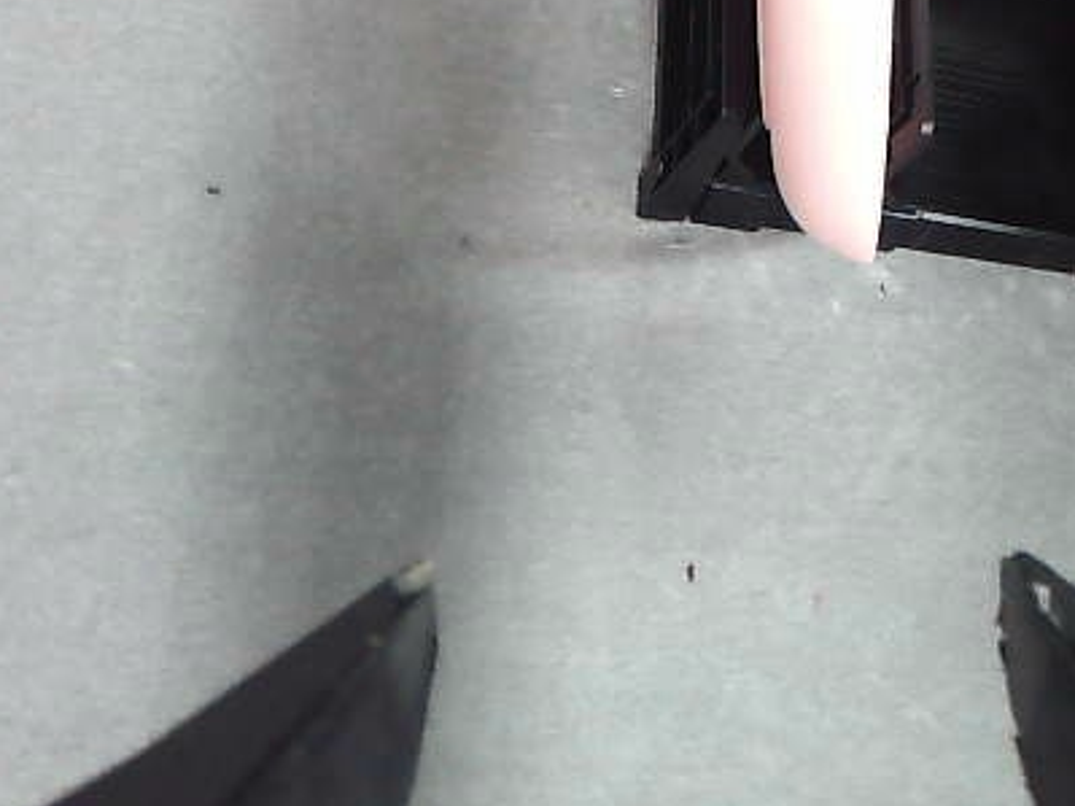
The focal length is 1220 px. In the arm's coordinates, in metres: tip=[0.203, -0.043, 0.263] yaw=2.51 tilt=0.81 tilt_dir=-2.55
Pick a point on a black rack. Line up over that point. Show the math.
Black rack: at (1052, 141)
Spot straight below the gripper: (427, 732)
Offset right in the picture ≈ 0.211 m
Offset up in the picture ≈ 0.213 m
Picture right, in the arm's axes = (cos(yaw), sin(yaw)) = (cos(2.51), sin(2.51)) = (-0.807, 0.590)
Picture up, in the arm's axes = (-sin(yaw), cos(yaw)) = (-0.590, -0.807)
Move = offset right × picture right + offset up × picture up = 0.211 × (-0.807, 0.590) + 0.213 × (-0.590, -0.807) = (-0.296, -0.047) m
Goal = tip + move = (0.203, -0.043) + (-0.296, -0.047) = (-0.093, -0.090) m
Length of the move = √((-0.296)² + (-0.047)²) = 0.300 m
Lined up to begin with (within 0.02 m)? 0.300 ≥ 0.02, so no
